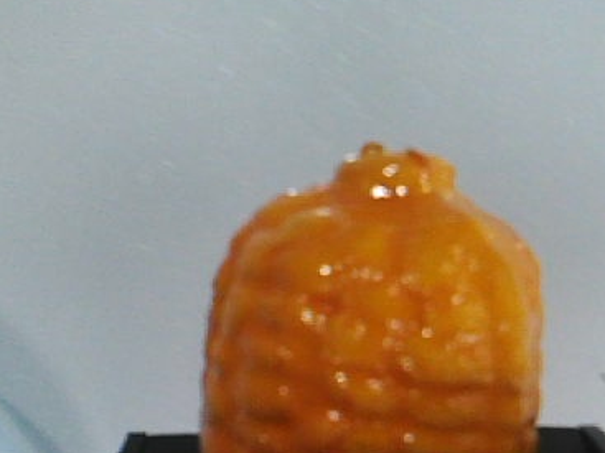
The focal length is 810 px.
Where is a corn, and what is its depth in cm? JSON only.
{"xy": [373, 382], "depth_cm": 8.4}
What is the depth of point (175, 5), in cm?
22.4
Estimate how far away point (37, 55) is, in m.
0.23
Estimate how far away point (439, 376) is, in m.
0.09
